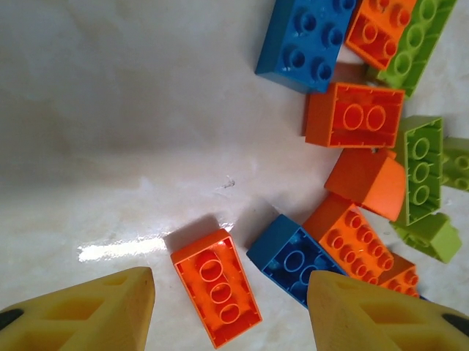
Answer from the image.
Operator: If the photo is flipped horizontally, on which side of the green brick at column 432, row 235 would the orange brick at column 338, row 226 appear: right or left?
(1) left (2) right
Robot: (2) right
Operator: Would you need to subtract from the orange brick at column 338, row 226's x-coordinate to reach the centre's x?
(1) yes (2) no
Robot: (1) yes
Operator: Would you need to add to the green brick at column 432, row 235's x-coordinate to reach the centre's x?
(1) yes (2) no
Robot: (2) no
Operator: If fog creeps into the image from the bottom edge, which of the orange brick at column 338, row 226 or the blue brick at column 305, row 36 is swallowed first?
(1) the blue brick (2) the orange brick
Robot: (2) the orange brick
